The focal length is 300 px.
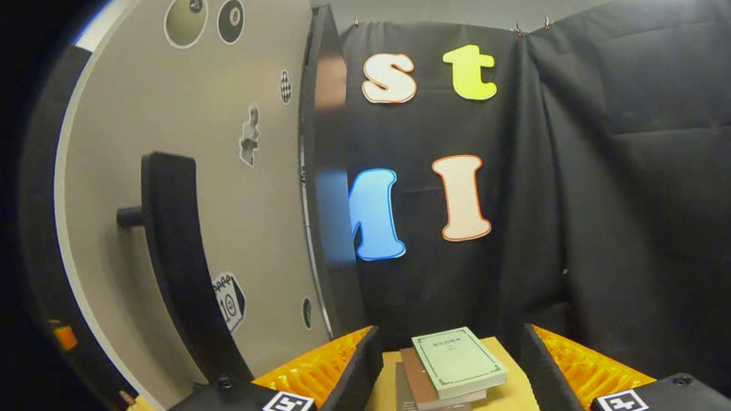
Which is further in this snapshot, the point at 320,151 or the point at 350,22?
the point at 350,22

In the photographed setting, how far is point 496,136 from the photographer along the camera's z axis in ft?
2.903

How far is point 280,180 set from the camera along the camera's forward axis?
0.308 meters

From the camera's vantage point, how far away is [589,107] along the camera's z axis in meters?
0.668

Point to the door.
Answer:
(232,180)

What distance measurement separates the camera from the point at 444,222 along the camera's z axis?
88.0cm

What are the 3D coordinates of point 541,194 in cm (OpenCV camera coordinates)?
(57.4, -4.7, 82.2)

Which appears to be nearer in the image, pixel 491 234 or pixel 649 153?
pixel 649 153

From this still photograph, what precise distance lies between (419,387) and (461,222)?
57.6 centimetres

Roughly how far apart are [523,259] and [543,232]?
0.401ft

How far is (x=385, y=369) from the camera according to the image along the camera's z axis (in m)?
0.660

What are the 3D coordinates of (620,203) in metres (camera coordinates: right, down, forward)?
(0.721, -0.014, 0.589)

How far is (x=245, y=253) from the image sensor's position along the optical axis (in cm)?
21.6

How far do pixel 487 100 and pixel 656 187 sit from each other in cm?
67.0

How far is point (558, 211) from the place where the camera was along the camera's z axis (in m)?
0.799

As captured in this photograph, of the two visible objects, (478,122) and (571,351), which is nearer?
(571,351)

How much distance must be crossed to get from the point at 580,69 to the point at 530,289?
0.904 m

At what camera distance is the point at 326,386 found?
0.301 feet
